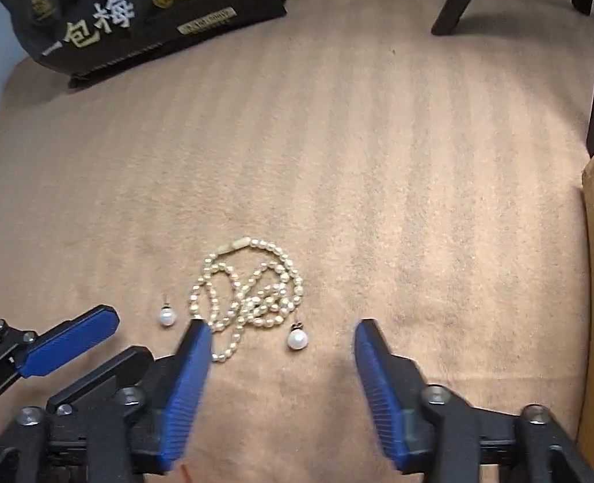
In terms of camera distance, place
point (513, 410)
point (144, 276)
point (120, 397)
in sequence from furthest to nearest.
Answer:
point (144, 276) > point (513, 410) > point (120, 397)

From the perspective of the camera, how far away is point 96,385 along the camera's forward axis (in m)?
0.121

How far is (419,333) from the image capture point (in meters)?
0.135

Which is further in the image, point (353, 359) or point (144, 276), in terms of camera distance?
point (144, 276)

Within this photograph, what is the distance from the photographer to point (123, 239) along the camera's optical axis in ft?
0.656

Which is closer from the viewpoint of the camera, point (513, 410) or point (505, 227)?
point (513, 410)

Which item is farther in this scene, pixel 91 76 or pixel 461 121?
pixel 91 76

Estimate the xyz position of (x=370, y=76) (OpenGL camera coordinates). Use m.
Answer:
(0.042, 0.092, -0.181)

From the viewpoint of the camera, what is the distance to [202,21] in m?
0.219

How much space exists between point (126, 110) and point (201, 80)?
0.231 feet

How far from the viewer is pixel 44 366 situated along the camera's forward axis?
0.130 meters

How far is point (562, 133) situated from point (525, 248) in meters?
0.069

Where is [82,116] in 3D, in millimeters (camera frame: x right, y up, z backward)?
(-194, 114, -265)

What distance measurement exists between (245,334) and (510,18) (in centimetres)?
24.9

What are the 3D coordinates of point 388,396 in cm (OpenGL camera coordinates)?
(2.3, -3.8, -8.0)

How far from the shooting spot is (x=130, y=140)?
8.96 inches

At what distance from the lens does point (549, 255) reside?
0.125m

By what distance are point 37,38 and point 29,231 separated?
0.583 feet

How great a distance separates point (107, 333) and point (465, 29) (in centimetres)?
26.8

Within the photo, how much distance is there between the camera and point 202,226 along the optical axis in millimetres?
184

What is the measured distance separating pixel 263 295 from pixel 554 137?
0.544 feet

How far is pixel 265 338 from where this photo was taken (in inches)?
6.08

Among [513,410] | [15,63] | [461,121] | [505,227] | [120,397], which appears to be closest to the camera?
[120,397]
